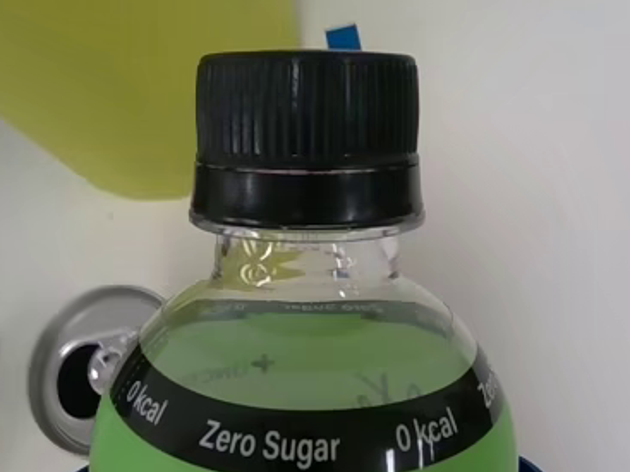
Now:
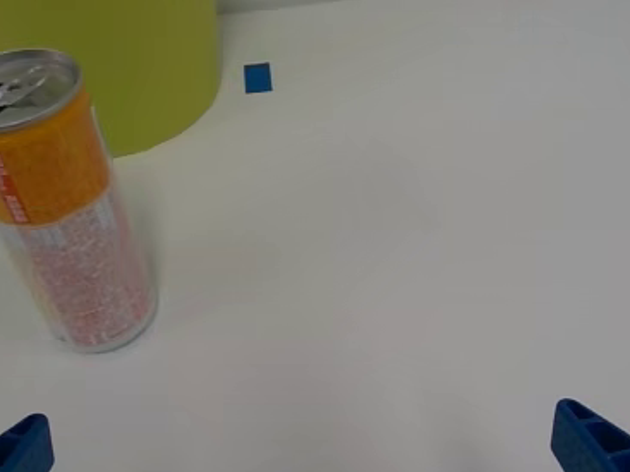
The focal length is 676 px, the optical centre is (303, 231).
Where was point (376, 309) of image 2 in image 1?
[525, 416]
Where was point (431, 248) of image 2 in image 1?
[582, 323]
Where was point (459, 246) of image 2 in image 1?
[615, 319]
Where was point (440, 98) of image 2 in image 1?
[578, 73]
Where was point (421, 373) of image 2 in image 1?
out of view
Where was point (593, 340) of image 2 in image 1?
out of view
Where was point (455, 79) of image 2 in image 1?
[595, 36]
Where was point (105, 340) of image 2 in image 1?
out of view
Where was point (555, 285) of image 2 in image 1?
out of view
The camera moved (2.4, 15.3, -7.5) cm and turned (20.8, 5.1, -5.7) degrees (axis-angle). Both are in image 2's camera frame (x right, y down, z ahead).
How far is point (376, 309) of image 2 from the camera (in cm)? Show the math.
Match in image 1: (525, 416)
Lens distortion: small
With the camera's turn undone = (525, 416) rotated by (-20.8, -5.1, 5.7) degrees = (460, 738)
Parallax in y = 738 − 309 = 429 px
Pixels from centre = 738 − 231 = 507 px
Depth = (focal length × move down − pixels from centre × move ahead) / parallax = (676 × 15.3 − 507 × (-7.5)) / 429 = (10342.8 − (-3802.5)) / 429 = 14145.3 / 429 = 33.0 cm
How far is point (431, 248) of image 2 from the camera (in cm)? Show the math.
Match in image 1: (582, 323)
Lens distortion: small
With the camera's turn undone = (582, 323) rotated by (-20.8, -5.1, 5.7) degrees = (521, 619)
Parallax in y = 619 − 248 = 371 px
Pixels from centre = 619 − 231 = 388 px
Depth = (focal length × move down − pixels from centre × move ahead) / parallax = (676 × 15.3 − 388 × (-7.5)) / 371 = (10342.8 − (-2910)) / 371 = 13252.8 / 371 = 35.7 cm
